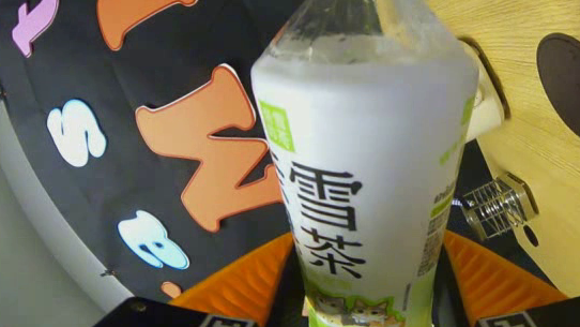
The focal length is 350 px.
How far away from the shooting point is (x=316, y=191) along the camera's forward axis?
0.092 meters

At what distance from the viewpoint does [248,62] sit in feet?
2.140

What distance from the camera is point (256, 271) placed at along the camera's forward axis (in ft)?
0.417

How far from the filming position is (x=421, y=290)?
11.7 centimetres

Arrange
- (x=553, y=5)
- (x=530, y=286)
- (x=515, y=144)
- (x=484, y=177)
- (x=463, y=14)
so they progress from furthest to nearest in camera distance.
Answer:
(x=484, y=177)
(x=515, y=144)
(x=463, y=14)
(x=553, y=5)
(x=530, y=286)

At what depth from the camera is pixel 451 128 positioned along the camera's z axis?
79mm

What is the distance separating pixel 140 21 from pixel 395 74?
0.782 meters

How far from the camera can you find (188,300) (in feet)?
0.355

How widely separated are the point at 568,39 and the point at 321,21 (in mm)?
255

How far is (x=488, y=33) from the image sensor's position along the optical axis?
1.070 feet

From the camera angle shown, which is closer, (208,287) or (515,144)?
(208,287)

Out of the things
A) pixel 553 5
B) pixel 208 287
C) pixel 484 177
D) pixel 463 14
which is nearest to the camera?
pixel 208 287

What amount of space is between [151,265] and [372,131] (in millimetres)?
1113

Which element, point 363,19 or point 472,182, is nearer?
point 363,19

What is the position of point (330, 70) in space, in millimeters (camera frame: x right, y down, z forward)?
(8, -23, 73)

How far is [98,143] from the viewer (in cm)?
85.4

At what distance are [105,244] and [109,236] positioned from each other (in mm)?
76

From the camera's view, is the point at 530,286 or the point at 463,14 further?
the point at 463,14

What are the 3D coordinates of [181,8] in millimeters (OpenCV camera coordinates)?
(-245, -350, 644)

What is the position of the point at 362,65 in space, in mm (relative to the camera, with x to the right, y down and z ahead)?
(15, -24, 71)

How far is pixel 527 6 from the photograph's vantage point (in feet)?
0.750

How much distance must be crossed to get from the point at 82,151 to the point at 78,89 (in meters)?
0.201

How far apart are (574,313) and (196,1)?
755 mm
